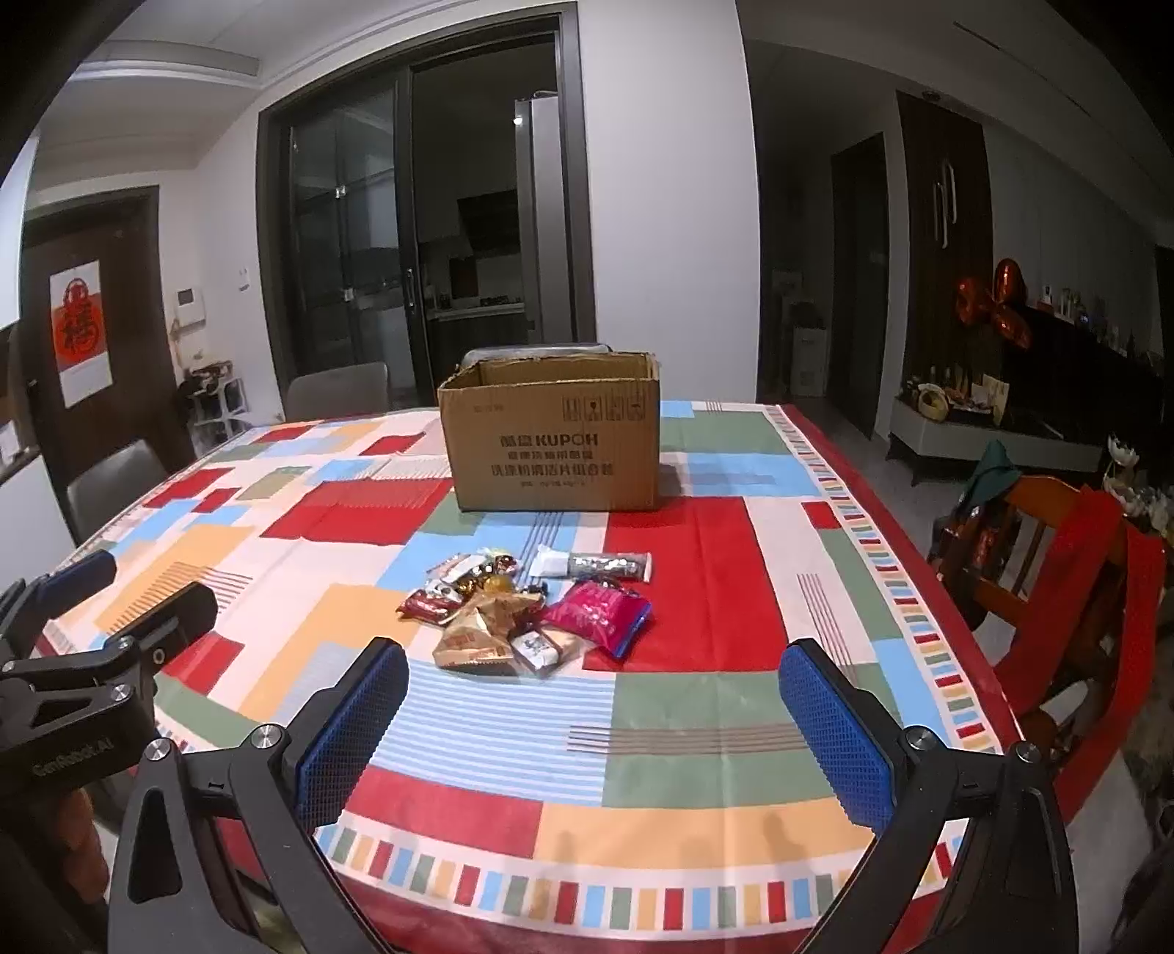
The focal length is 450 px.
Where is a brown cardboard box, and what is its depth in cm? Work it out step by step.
Position in the image: (536, 432)
Edges: (444, 431), (659, 431)
Size in pixels = 659 - 444 = 215 px
Physical size ≈ 23.0 cm
Distance from the camera = focal length · physical size / size in pixels = 450 · 23.0 / 215 = 48.1 cm
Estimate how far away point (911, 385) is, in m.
2.016
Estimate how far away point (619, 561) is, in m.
0.400
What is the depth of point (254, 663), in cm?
30.4
